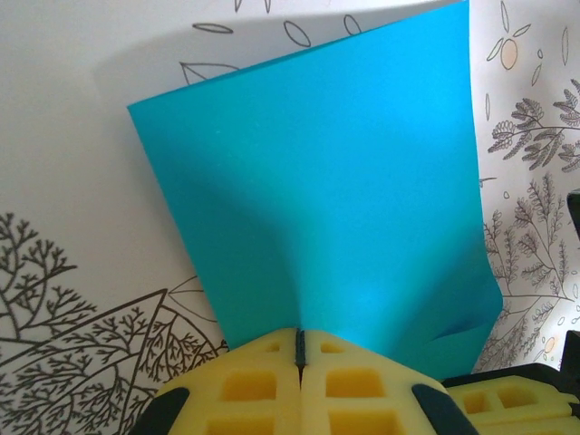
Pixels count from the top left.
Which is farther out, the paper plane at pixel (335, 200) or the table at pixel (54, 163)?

the paper plane

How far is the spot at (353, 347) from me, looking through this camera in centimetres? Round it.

8 cm

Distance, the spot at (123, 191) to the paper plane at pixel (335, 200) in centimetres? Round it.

5 cm

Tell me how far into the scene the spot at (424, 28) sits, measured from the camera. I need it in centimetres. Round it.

9 cm

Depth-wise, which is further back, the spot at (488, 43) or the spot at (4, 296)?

the spot at (488, 43)

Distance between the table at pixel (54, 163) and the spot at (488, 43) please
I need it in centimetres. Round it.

12 cm

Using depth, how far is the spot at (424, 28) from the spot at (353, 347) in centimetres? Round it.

8 cm

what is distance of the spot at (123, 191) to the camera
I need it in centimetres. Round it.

7 cm

